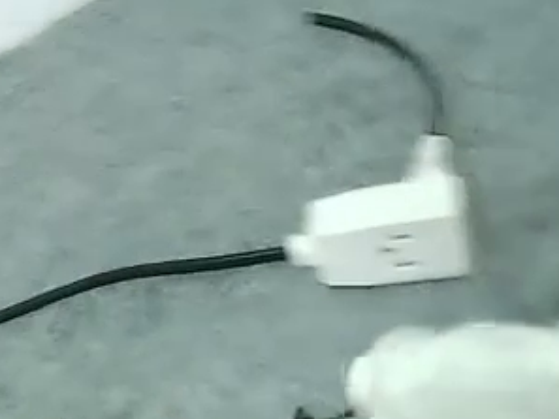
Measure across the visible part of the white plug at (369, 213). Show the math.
True size ~ 5.2 cm
Edges: (304, 220), (465, 204)
Size in pixels = sqrt((465 - 304)**2 + (220 - 204)**2) = 162 px
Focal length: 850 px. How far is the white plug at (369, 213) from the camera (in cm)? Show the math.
Depth = focal length * true size / size in pixels = 850 * 5.2 / 162 = 27.3 cm
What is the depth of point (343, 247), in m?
0.286
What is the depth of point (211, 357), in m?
0.298
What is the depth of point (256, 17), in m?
0.425
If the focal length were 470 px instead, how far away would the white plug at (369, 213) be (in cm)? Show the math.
Depth = focal length * true size / size in pixels = 470 * 5.2 / 162 = 15.1 cm
